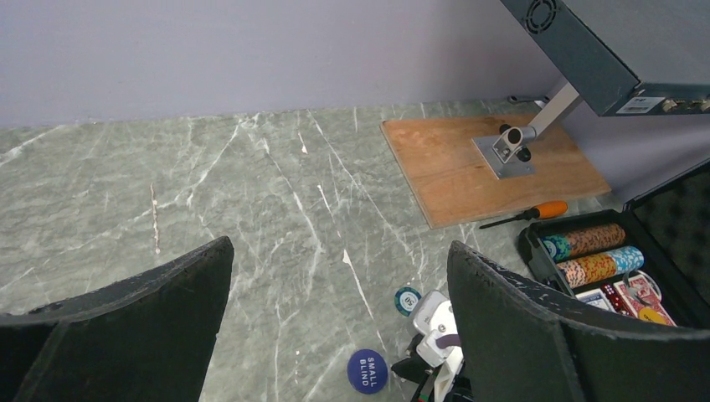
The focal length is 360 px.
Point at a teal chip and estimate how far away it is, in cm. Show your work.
Position in the image: (408, 296)
Opposite edges: (398, 311), (413, 288)
Apparent size = √((413 - 398)² + (311 - 288)²) = 27 px
Real size ≈ 3.7 cm
Distance = focal length · real size / apparent size = 360 · 3.7 / 27 = 49.3 cm
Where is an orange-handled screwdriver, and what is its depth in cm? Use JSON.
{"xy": [553, 208], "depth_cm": 62.5}
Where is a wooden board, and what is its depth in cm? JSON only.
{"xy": [462, 194], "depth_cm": 60.2}
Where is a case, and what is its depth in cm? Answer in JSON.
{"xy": [664, 218], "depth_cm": 58.8}
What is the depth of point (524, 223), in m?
0.618
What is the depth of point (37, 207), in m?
0.418
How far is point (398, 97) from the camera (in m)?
0.695
